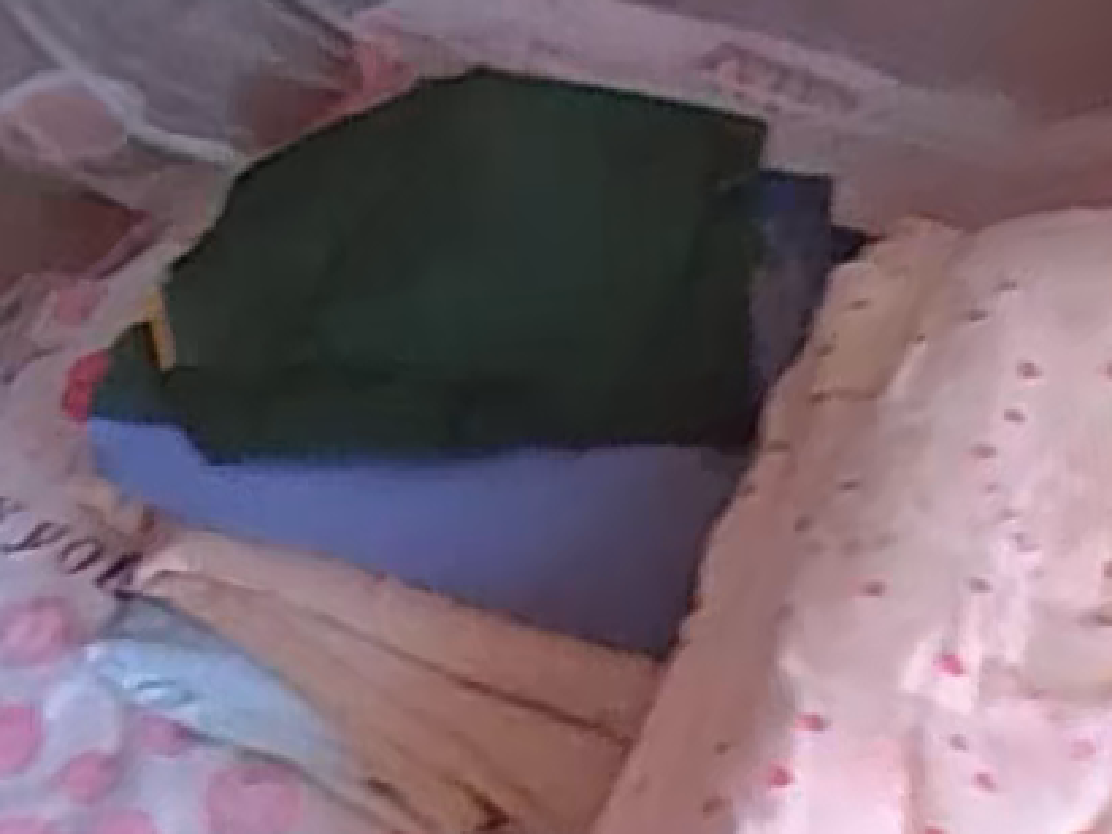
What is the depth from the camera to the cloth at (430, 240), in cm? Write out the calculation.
Opposite edges: (92, 400), (760, 400)
Physical span parallel to the image plane ≈ 30.4 cm
Apparent span = 760 − 92 = 668 px
Focal length ≈ 1820 px
Depth = focal length × physical span ÷ apparent span = 1820 × 30.4 ÷ 668 = 82.8 cm
